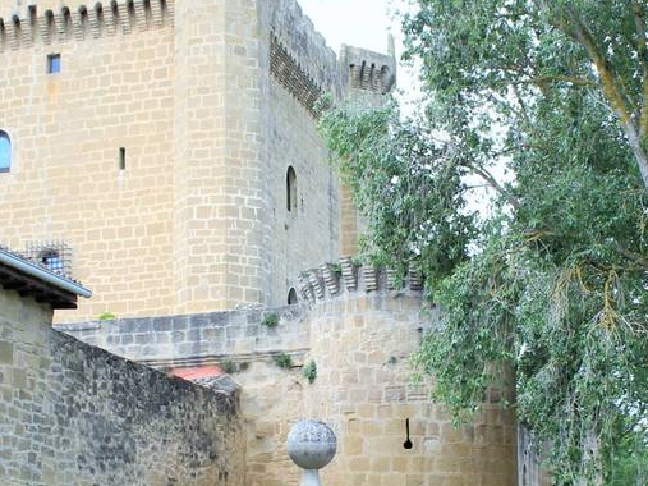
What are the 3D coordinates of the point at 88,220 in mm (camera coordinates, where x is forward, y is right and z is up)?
(34416, -5893, 547)

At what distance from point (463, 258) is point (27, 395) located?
632cm

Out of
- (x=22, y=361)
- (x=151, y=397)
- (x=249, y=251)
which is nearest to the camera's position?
(x=22, y=361)

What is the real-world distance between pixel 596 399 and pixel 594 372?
34 cm

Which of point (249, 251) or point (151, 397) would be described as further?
point (249, 251)

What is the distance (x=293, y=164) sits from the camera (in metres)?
36.1

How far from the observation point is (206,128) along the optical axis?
3287cm

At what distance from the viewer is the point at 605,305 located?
55.3ft

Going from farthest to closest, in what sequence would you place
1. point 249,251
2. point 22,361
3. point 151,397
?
1. point 249,251
2. point 151,397
3. point 22,361

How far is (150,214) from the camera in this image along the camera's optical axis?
33865 millimetres

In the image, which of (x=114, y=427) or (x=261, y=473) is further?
(x=261, y=473)

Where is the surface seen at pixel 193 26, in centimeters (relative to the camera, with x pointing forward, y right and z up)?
(3341, -314, 520)

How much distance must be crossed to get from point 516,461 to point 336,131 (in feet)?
21.1

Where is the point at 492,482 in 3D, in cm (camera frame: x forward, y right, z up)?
(2108, 262, -372)

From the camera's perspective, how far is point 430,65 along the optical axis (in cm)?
1883

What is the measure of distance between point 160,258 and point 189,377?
26.5ft

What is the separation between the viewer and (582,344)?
1672 cm

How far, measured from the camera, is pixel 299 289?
2359cm

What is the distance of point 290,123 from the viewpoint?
1425 inches

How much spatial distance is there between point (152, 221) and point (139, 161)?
1625 millimetres

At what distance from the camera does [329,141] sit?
2002 cm

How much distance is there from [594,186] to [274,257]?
652 inches

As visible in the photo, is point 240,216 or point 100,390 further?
point 240,216
